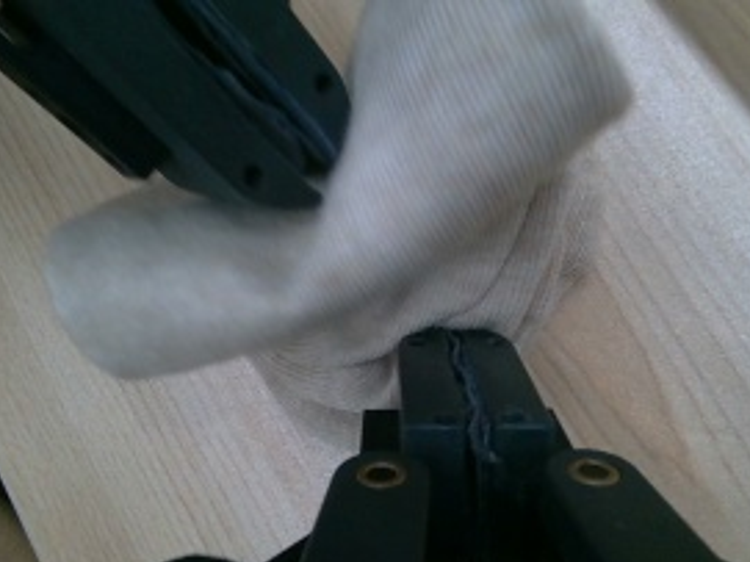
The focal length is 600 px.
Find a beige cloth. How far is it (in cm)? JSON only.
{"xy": [441, 242], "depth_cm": 7.5}
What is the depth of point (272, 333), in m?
0.08
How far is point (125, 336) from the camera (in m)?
0.08
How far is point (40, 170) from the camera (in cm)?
13.8
